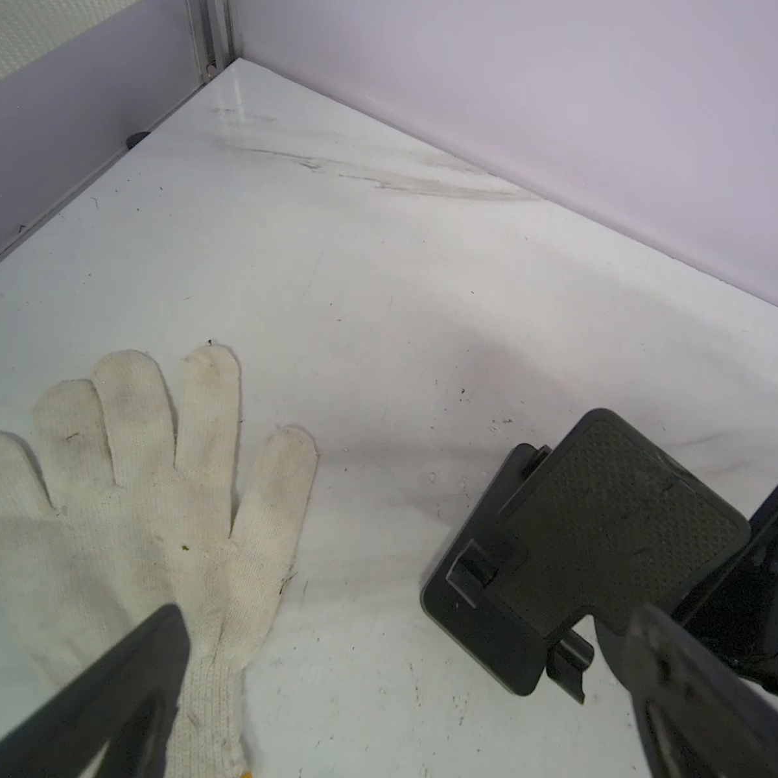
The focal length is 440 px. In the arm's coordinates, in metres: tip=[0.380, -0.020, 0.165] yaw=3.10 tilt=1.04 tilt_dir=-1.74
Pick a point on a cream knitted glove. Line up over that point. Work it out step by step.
Cream knitted glove: at (130, 541)
Where the gripper would land: (351, 655)
Offset right in the picture: about -0.110 m
Offset up in the picture: about 0.044 m
Picture right, in the arm's axes = (cos(yaw), sin(yaw)) = (cos(3.10), sin(3.10)) = (-0.999, 0.042)
Picture up, in the arm's axes = (-sin(yaw), cos(yaw)) = (-0.042, -0.999)
Move = offset right * picture right + offset up * picture up = -0.110 * (-0.999, 0.042) + 0.044 * (-0.042, -0.999) = (0.108, -0.049) m
Goal = tip + move = (0.380, -0.020) + (0.108, -0.049) = (0.488, -0.069) m
Distance to move = sqrt(0.108^2 + (-0.049)^2) = 0.119 m
Lined up already (within 0.02 m)? 0.119 >= 0.02, so no
